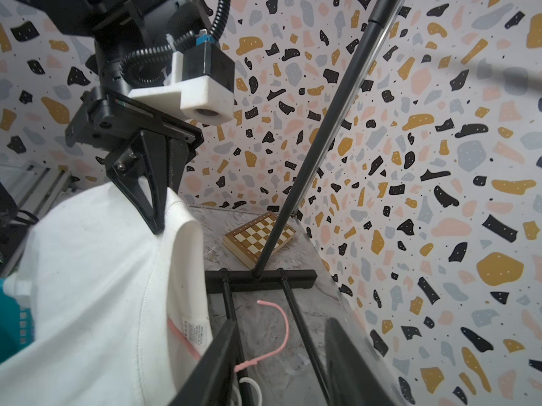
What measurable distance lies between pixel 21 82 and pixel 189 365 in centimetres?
68.4

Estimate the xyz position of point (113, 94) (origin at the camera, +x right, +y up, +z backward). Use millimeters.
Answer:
(-124, 80, -186)

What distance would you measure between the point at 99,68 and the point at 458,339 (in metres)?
0.697

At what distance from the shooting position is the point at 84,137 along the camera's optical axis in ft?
0.669

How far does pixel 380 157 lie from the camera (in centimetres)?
64.4

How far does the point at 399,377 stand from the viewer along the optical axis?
0.533 meters

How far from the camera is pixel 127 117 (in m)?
0.189

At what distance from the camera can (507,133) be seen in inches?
16.30

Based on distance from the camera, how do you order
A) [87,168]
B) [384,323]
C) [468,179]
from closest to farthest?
[468,179] < [384,323] < [87,168]

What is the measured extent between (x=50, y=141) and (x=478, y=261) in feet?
3.303

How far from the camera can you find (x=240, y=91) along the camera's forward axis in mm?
671

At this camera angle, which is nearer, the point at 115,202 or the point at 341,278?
the point at 115,202

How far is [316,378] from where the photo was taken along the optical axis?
450 mm

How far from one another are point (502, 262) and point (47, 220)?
675 millimetres

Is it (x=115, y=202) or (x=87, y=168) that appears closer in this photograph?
(x=115, y=202)

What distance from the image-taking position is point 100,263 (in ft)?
0.677

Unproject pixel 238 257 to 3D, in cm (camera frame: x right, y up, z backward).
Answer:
(-8.6, -13.9, -62.7)
